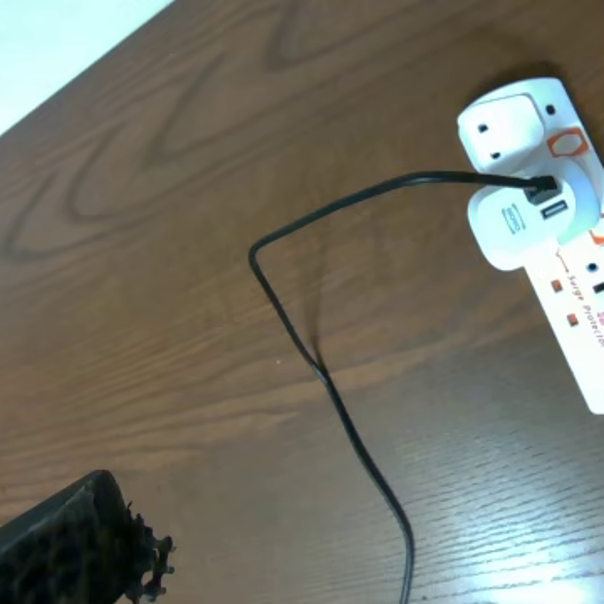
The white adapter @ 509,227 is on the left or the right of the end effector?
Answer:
Right.
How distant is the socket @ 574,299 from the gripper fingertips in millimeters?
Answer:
~261mm.
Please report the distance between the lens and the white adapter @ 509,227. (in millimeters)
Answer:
~311mm.
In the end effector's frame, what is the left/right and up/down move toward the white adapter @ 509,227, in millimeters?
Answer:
Right by 72mm and down by 20mm.
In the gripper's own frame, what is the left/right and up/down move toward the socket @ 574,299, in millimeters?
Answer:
Right by 115mm and down by 64mm.
